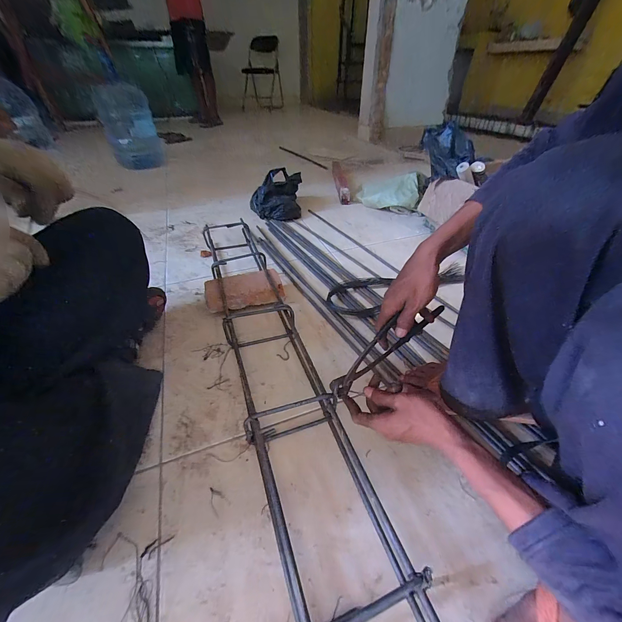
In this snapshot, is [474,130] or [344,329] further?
[474,130]

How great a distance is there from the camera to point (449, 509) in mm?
384

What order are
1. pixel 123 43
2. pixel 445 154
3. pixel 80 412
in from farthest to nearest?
1. pixel 123 43
2. pixel 445 154
3. pixel 80 412

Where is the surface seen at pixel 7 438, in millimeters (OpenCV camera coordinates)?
(-357, 150, 334)

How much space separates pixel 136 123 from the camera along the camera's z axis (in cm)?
126.9

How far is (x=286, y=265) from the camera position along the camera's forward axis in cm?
82.0

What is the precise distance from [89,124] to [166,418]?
6.837 ft

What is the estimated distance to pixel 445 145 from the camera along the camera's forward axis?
861mm

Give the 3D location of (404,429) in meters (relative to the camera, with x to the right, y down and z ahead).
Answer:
(0.109, 0.138, 0.330)

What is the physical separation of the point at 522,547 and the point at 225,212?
3.839 ft

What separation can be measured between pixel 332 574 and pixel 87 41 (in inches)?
88.81

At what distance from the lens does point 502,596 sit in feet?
1.041

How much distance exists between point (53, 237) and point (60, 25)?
165.2 cm

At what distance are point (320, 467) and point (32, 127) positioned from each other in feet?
6.414

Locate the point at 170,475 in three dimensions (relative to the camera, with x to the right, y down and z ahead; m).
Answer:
(-0.203, 0.239, 0.413)

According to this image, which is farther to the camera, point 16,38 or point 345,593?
point 16,38

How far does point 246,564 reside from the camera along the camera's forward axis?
341 mm

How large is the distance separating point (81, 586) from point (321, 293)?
1.981ft

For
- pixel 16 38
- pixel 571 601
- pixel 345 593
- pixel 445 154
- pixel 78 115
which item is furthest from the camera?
pixel 78 115

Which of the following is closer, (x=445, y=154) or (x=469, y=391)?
(x=469, y=391)

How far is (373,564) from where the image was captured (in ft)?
1.119

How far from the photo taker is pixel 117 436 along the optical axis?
0.426 meters

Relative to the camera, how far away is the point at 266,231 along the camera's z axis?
0.964 metres
